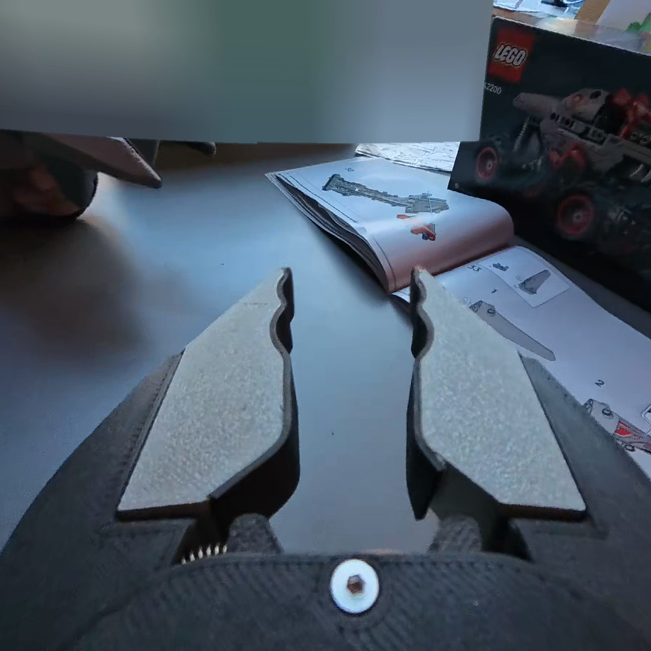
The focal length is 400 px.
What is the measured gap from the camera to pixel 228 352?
9.6 cm

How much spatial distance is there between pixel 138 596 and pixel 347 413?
0.158 m

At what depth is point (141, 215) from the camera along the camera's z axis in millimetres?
323

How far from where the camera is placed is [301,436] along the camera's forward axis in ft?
0.646

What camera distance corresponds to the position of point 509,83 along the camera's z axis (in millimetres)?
284

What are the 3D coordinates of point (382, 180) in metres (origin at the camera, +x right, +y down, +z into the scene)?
(0.056, -0.138, 0.373)

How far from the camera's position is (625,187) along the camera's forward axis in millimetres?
249

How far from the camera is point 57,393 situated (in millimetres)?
209

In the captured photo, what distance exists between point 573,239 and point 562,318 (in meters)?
0.077

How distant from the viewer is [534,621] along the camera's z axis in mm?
47

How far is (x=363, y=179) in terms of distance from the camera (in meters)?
0.373

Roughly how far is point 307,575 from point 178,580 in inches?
0.63

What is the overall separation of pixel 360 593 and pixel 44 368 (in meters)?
0.221

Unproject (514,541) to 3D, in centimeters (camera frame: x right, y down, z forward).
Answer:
(2.9, 3.2, 6.0)

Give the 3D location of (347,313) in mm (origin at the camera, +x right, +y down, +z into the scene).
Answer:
(16, -9, 257)

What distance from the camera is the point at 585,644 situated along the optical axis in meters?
0.045
